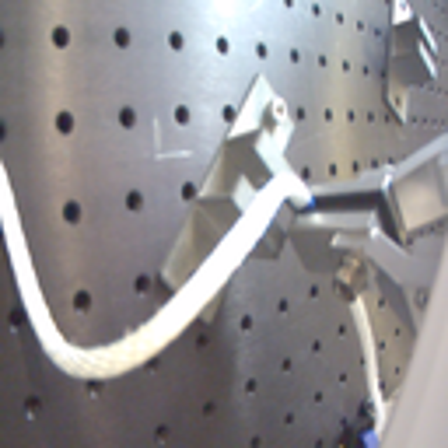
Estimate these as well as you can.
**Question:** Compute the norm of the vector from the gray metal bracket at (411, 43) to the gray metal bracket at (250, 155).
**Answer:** Roughly 188 millimetres.

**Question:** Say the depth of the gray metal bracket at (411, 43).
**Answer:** Roughly 246 millimetres.

